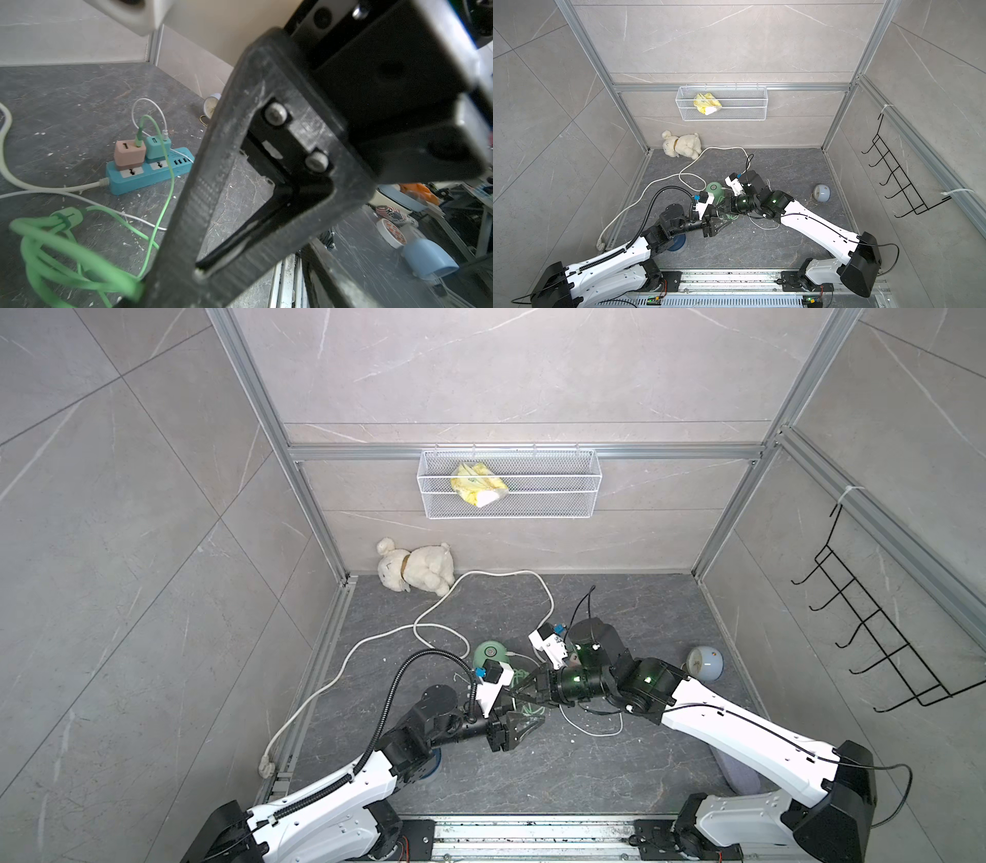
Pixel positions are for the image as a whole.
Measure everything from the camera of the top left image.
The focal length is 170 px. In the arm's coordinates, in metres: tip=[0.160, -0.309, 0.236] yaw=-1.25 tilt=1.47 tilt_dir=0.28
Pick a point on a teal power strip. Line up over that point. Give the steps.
Teal power strip: pixel (149, 173)
Where the gripper would land: (246, 244)
Offset right in the picture ≈ -0.116 m
Offset up in the picture ≈ 0.194 m
Picture right, in the arm's axes = (cos(yaw), sin(yaw)) = (cos(-1.25), sin(-1.25)) = (0.315, -0.949)
Picture up, in the arm's axes = (-sin(yaw), cos(yaw)) = (0.949, 0.315)
Move = offset right * picture right + offset up * picture up = -0.116 * (0.315, -0.949) + 0.194 * (0.949, 0.315) = (0.148, 0.171) m
Goal = tip + move = (0.160, -0.309) + (0.148, 0.171) = (0.308, -0.138) m
Distance to move = sqrt(0.148^2 + 0.171^2) = 0.226 m
Lined up before moving (within 0.02 m)? 0.226 >= 0.02, so no
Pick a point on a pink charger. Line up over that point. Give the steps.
Pink charger: pixel (130, 154)
Where the gripper would land: (246, 244)
Offset right in the picture ≈ -0.147 m
Offset up in the picture ≈ 0.184 m
Picture right, in the arm's axes = (cos(yaw), sin(yaw)) = (cos(-1.25), sin(-1.25)) = (0.315, -0.949)
Picture up, in the arm's axes = (-sin(yaw), cos(yaw)) = (0.949, 0.315)
Move = offset right * picture right + offset up * picture up = -0.147 * (0.315, -0.949) + 0.184 * (0.949, 0.315) = (0.128, 0.197) m
Goal = tip + move = (0.160, -0.309) + (0.128, 0.197) = (0.288, -0.112) m
Distance to move = sqrt(0.128^2 + 0.197^2) = 0.235 m
Lined up before moving (within 0.02 m)? 0.235 >= 0.02, so no
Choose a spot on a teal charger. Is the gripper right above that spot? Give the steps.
Teal charger: pixel (158, 146)
Where the gripper would land: (246, 244)
Offset right in the picture ≈ -0.116 m
Offset up in the picture ≈ 0.221 m
Picture right, in the arm's axes = (cos(yaw), sin(yaw)) = (cos(-1.25), sin(-1.25)) = (0.315, -0.949)
Picture up, in the arm's axes = (-sin(yaw), cos(yaw)) = (0.949, 0.315)
Move = offset right * picture right + offset up * picture up = -0.116 * (0.315, -0.949) + 0.221 * (0.949, 0.315) = (0.173, 0.180) m
Goal = tip + move = (0.160, -0.309) + (0.173, 0.180) = (0.333, -0.129) m
Distance to move = sqrt(0.173^2 + 0.180^2) = 0.250 m
Lined up (within 0.02 m)? 0.250 >= 0.02, so no
